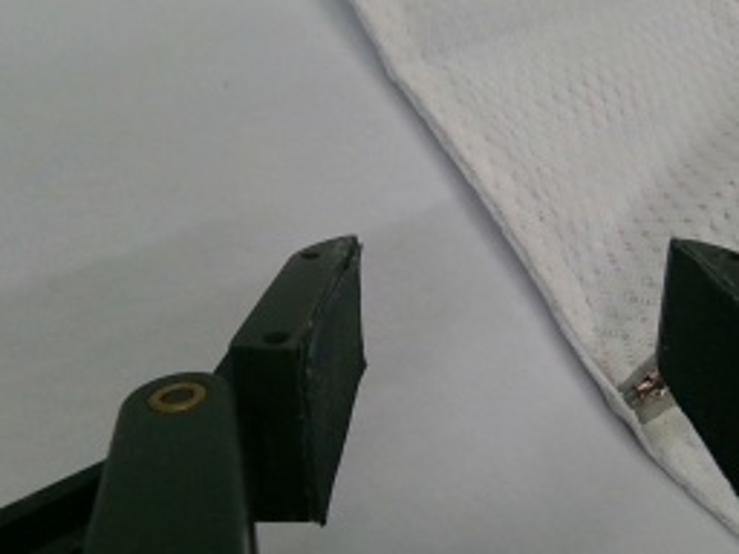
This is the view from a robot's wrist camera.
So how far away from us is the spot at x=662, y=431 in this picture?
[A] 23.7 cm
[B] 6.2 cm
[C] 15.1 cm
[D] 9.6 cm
[C] 15.1 cm
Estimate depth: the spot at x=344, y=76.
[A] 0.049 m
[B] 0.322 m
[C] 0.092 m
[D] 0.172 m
[D] 0.172 m
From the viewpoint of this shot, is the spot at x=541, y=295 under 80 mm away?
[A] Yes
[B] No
[B] No
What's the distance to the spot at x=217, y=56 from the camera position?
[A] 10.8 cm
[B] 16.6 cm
[B] 16.6 cm
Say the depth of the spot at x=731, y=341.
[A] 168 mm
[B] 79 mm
[B] 79 mm
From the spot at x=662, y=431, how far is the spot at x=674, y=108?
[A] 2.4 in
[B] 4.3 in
[B] 4.3 in
